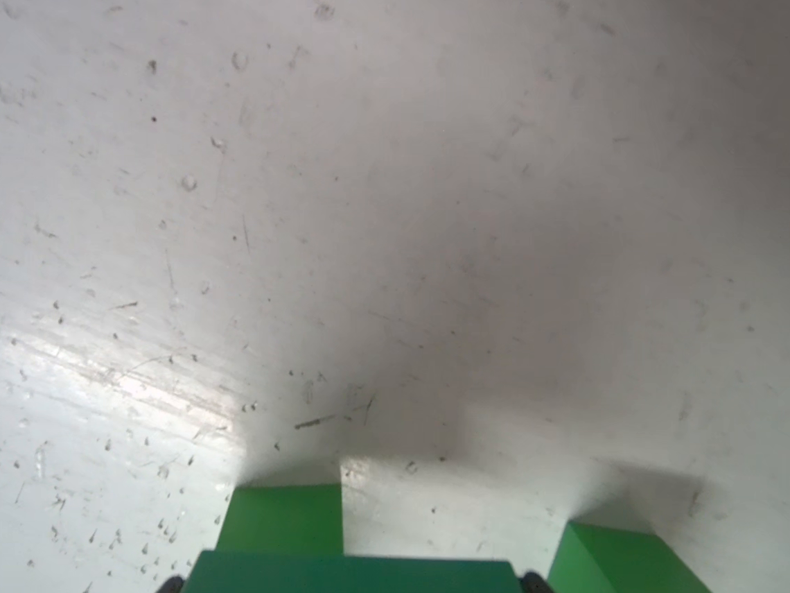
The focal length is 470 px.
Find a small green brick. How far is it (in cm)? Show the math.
Pixel: (281, 521)
Edge pixels: (222, 523), (341, 519)
Apparent span = √((341 − 222)² + (523 − 519)²) = 119 px
Actual span ≈ 3.1 cm
Distance = focal length × actual span / apparent span = 470 × 3.1 / 119 = 12.2 cm
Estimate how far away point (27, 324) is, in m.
0.12
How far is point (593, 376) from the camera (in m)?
0.13
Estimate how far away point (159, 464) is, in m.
0.13
